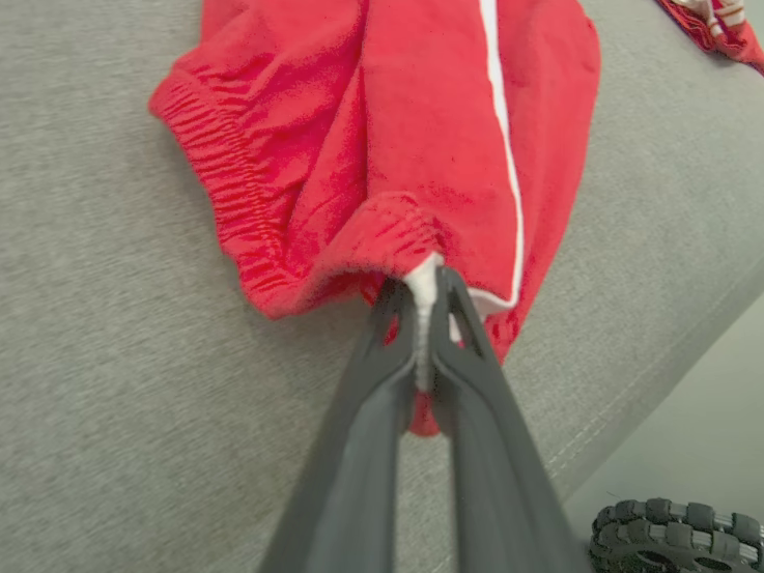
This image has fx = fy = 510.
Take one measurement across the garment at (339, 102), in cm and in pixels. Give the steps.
Physical size ~ 16.3 cm
Edge pixels: (181, 57), (581, 172)
Apparent size = sqrt((581 - 181)**2 + (172 - 57)**2) = 416 px
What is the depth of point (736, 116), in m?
0.415
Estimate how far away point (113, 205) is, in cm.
16.1
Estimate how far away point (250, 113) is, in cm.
18.2
